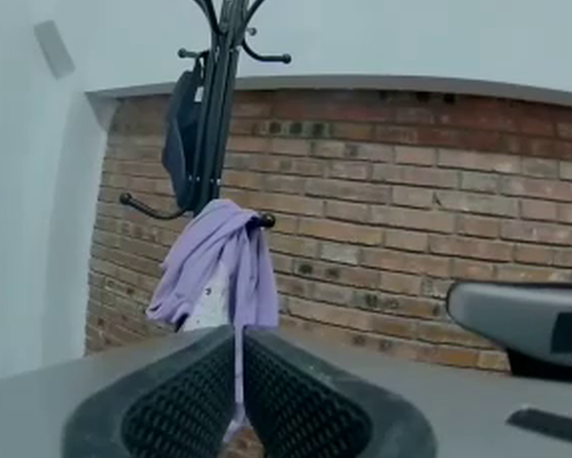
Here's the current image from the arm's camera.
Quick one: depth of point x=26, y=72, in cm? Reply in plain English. Looking through the camera, point x=26, y=72 is about 75.0 centimetres away.
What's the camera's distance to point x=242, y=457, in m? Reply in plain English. From where the picture was taken, point x=242, y=457 is about 0.889 metres away.
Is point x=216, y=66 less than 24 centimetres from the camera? Nope.
